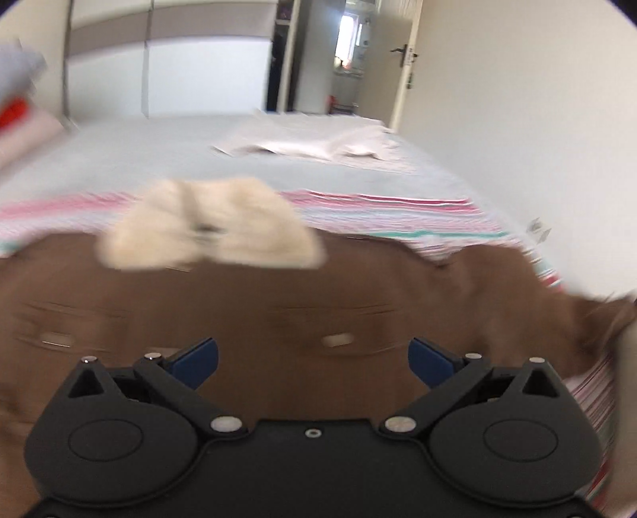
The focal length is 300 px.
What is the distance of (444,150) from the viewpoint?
1.598m

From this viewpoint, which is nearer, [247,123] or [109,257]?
[109,257]

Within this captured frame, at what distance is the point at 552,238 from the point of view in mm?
1006

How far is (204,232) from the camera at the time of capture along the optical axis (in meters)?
0.325

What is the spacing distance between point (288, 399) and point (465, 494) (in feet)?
0.580

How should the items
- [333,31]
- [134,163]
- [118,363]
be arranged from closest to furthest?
[118,363]
[134,163]
[333,31]

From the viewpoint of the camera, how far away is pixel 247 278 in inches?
11.33

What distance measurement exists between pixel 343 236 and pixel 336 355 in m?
0.190

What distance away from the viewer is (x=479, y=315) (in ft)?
0.908

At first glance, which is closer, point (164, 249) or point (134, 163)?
point (164, 249)

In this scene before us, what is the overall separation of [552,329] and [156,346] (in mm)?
442

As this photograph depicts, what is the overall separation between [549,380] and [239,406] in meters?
0.187

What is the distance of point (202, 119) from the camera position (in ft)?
3.308

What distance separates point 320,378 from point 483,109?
1.676 meters

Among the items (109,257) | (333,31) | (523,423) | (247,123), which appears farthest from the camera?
(333,31)

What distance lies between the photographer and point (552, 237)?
100.9 centimetres

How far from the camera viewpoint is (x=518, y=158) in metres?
1.121

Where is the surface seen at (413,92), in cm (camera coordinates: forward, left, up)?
(171.7, -69.8, 124.3)

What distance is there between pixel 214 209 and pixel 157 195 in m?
0.082

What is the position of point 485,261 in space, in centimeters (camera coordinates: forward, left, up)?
(33.8, -22.1, 1.1)

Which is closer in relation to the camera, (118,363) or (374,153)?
(118,363)

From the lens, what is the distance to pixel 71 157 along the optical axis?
63.3cm

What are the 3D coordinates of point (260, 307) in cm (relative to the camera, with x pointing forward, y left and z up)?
(26.7, 4.9, -3.3)
